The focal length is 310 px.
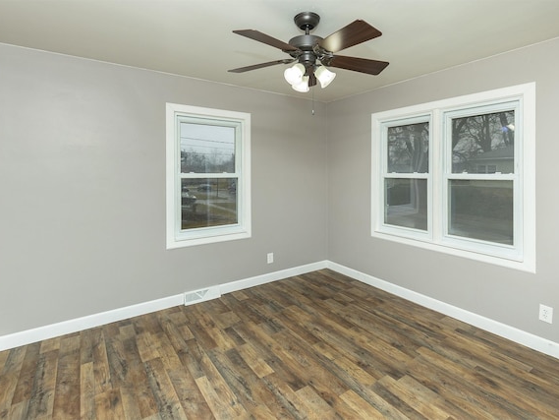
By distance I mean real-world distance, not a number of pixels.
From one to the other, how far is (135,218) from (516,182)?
144 inches

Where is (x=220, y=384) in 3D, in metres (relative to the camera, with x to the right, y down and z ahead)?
(-0.42, 1.24, 2.23)

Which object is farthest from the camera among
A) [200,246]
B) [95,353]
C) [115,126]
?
[200,246]

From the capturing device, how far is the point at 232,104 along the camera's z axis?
377 cm

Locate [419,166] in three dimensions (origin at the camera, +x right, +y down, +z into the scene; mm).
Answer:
(1632, -505, 3591)

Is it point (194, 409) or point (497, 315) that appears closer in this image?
point (194, 409)

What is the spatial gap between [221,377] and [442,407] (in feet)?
4.94

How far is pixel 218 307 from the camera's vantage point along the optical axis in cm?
348

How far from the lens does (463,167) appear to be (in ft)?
10.3

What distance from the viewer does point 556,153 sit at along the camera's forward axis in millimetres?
2424

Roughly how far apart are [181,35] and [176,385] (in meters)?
2.61

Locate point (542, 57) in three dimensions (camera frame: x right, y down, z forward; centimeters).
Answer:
(214, -124, 247)

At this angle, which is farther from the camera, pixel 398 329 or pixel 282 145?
pixel 282 145

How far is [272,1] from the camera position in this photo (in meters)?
1.95

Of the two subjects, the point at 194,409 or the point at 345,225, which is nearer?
the point at 194,409

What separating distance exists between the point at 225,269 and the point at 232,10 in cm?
275

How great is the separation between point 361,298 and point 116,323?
8.67 ft

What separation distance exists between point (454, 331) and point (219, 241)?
2654mm

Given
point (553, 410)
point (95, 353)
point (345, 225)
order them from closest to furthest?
point (553, 410) < point (95, 353) < point (345, 225)

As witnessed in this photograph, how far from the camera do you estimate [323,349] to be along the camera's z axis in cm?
264

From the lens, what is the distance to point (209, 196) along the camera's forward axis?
12.5ft

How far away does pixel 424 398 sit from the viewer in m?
2.04

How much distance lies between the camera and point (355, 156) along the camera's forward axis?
4223mm
